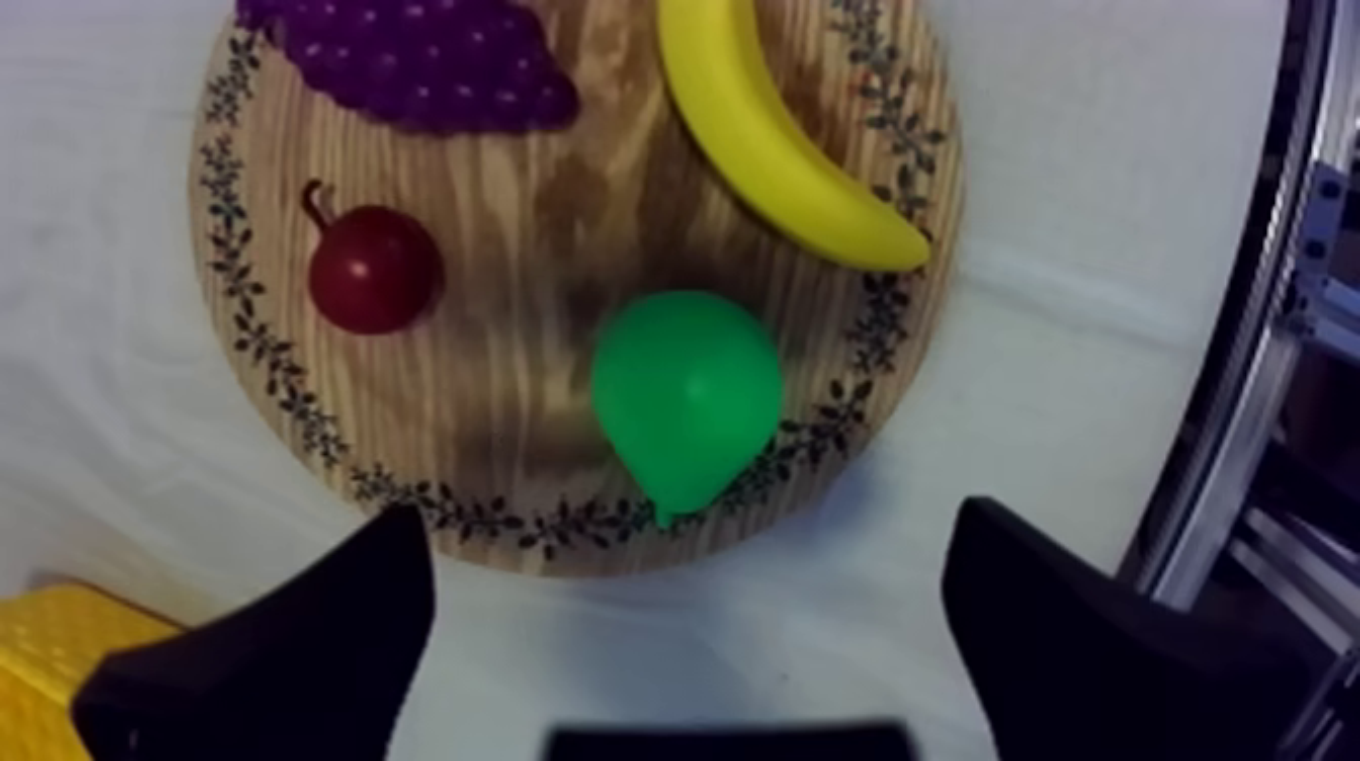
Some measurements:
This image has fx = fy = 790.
Is the pear near column 685, row 395's width bigger than 4 centimetres? -> Yes.
What's the z-distance of the pear near column 685, row 395 from the camera (centimetres)? -> ~26.4 centimetres.
Tell me how far into the scene the wooden board near column 508, row 304 sits, measured from the camera. In centimetres, please. -> ~32.0 centimetres.
How far do you reckon the pear near column 685, row 395 is from the wooden board near column 508, row 304 (centimetres)? -> ~9.9 centimetres.
